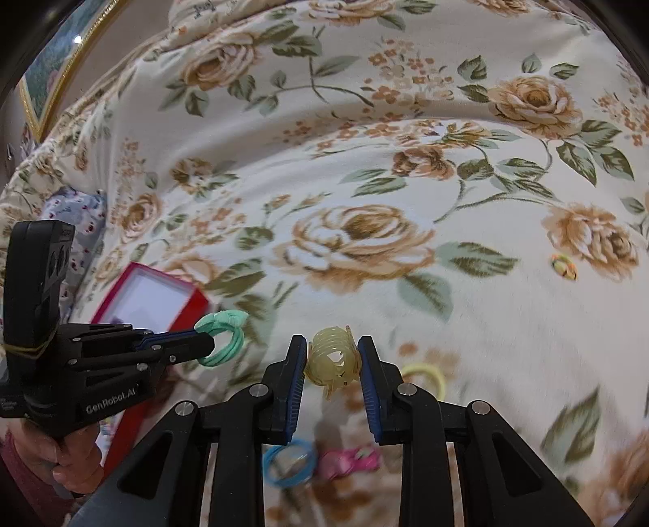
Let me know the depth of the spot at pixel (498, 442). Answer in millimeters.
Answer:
about 48 millimeters
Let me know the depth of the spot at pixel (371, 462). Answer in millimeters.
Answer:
about 117 millimeters
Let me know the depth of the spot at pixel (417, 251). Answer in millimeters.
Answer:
about 210 millimeters
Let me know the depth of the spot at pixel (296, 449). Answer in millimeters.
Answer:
about 138 millimeters
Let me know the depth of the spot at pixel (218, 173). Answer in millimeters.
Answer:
about 440 millimeters
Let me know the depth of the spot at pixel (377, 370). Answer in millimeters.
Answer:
about 91 millimeters
